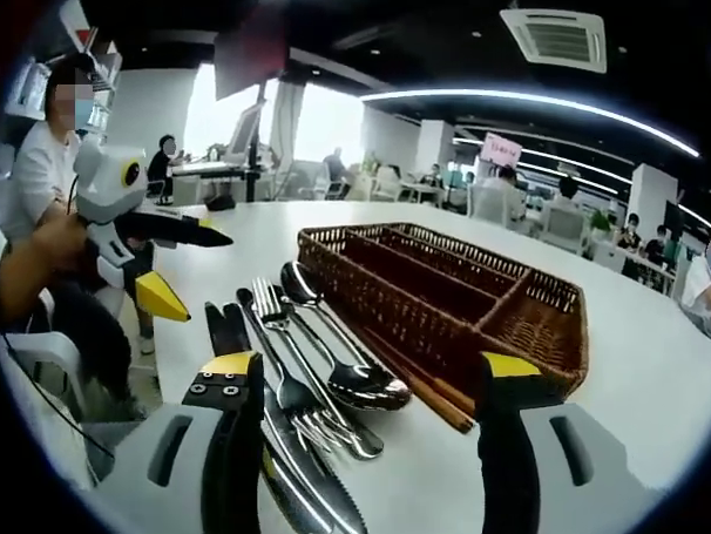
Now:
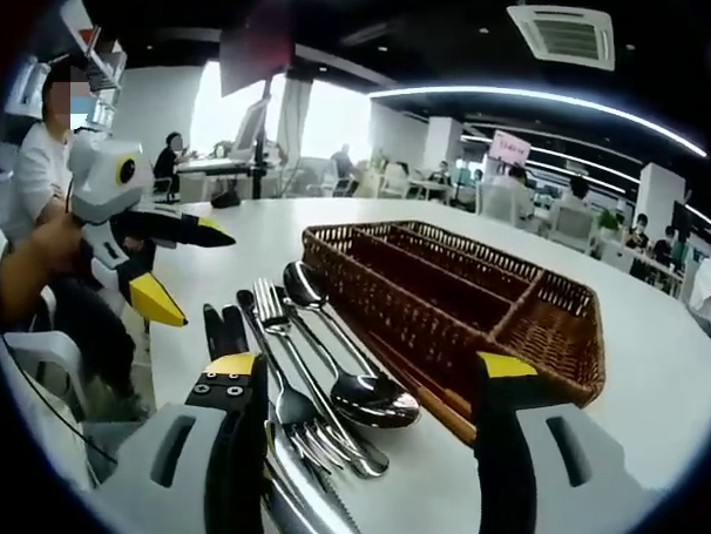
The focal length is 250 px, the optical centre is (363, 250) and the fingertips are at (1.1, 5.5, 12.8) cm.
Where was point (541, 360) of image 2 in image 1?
[528, 353]
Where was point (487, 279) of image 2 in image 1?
[475, 277]
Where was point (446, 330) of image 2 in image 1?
[434, 323]
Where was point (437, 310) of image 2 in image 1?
[425, 304]
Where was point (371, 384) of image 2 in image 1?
[365, 373]
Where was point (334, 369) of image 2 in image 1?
[331, 360]
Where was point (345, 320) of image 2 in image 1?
[340, 316]
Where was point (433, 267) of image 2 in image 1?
[423, 266]
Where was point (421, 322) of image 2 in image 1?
[411, 316]
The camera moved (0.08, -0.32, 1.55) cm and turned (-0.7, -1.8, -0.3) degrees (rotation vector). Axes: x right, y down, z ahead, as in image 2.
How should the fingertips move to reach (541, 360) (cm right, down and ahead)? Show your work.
In image 1: (528, 353)
Lens distortion: too large to triangulate
Depth by eye ≈ 17.7 cm
Right of the camera ≈ 17.2 cm
Down from the camera ≈ 10.7 cm
From the fingertips = (right, down, depth) - fingertips = (17.2, 10.7, 17.7) - (1.1, 5.5, 12.8) = (16.1, 5.2, 4.9) cm
Would closing now pinch that exact spot? no
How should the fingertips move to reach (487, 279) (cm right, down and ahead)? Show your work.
In image 1: (475, 277)
Lens distortion: small
Without the rotation = (475, 277) rotated by (0.7, 1.8, 0.3) degrees = (484, 275)
Parallax in y = 275 - 279 = -4 px, too small to triangulate
Depth by eye ≈ 30.1 cm
Right of the camera ≈ 16.6 cm
Down from the camera ≈ 4.0 cm
From the fingertips = (right, down, depth) - fingertips = (16.6, 4.0, 30.1) - (1.1, 5.5, 12.8) = (15.5, -1.5, 17.3) cm
Would closing now pinch that exact spot? no
